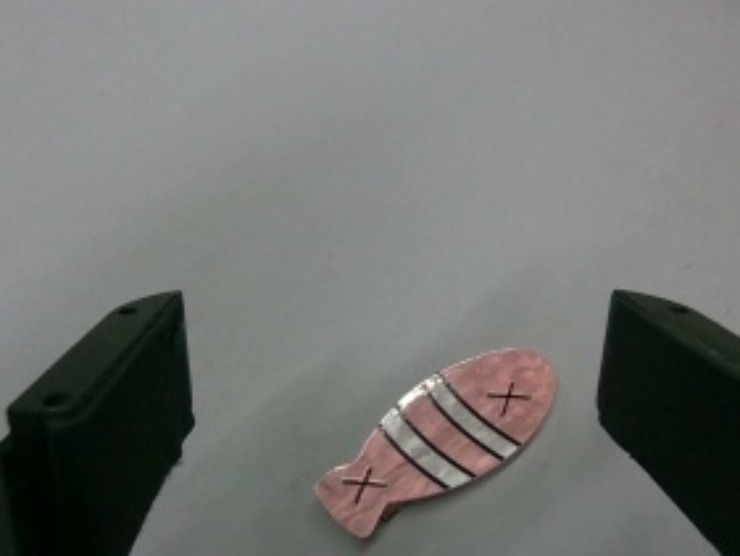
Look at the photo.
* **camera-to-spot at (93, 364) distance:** 0.072 m
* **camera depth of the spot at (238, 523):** 0.122 m
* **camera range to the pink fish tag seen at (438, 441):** 0.124 m
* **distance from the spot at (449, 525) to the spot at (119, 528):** 0.073 m
